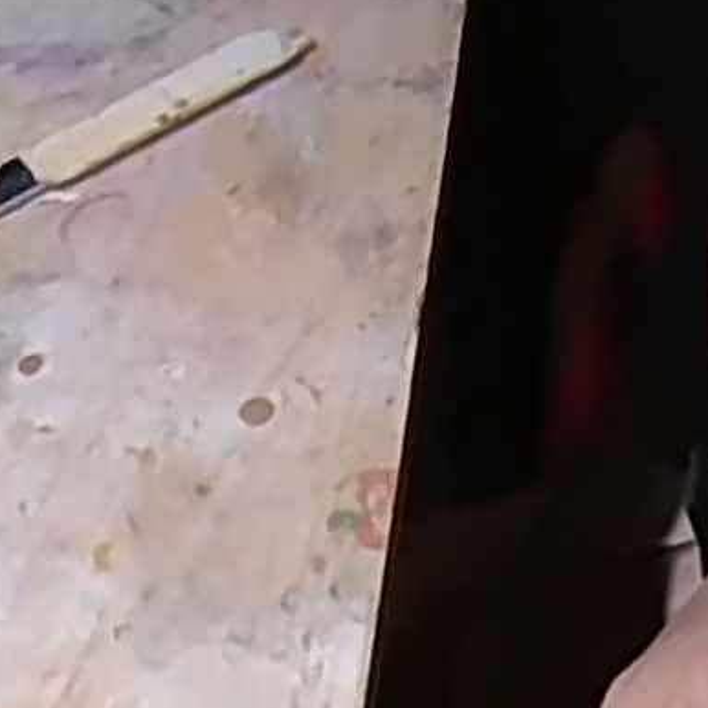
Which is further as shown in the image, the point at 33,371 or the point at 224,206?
the point at 224,206

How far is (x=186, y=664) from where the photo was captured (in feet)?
0.877

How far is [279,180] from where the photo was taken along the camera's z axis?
1.164 ft

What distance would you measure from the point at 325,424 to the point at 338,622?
0.159ft

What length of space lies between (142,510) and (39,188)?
0.370 ft

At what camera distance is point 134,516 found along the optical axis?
291 millimetres

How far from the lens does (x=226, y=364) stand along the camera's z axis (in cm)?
31.6

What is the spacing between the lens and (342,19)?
40.1cm

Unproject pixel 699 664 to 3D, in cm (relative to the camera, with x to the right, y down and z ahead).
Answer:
(5.1, 4.5, 20.6)

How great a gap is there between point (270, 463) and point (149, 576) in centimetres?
3.6

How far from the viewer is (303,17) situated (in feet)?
1.316

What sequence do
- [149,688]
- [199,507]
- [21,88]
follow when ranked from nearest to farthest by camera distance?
1. [149,688]
2. [199,507]
3. [21,88]

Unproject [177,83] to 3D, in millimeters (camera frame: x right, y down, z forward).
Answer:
(-51, -78, 380)

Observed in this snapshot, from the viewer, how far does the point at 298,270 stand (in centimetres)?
33.5

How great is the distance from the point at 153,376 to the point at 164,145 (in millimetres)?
84

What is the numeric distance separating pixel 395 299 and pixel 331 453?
46 millimetres

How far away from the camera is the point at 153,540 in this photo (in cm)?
28.7

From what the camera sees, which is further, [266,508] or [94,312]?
[94,312]

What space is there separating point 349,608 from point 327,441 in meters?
0.041

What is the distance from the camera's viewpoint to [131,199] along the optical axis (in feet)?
1.175

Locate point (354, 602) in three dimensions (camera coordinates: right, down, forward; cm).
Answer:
(0.0, 4.9, 27.3)

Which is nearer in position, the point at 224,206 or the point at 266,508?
the point at 266,508

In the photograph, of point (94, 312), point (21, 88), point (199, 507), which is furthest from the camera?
point (21, 88)
